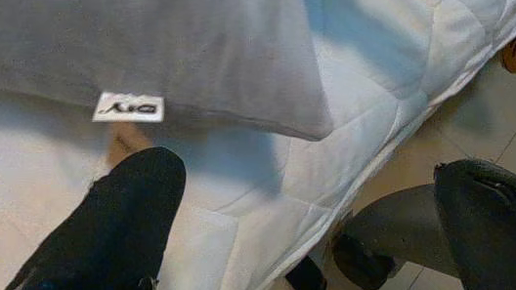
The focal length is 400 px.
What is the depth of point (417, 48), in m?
0.37
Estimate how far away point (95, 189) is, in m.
0.08
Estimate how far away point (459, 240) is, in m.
0.09
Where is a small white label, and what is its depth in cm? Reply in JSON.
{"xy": [130, 107], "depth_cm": 16.0}
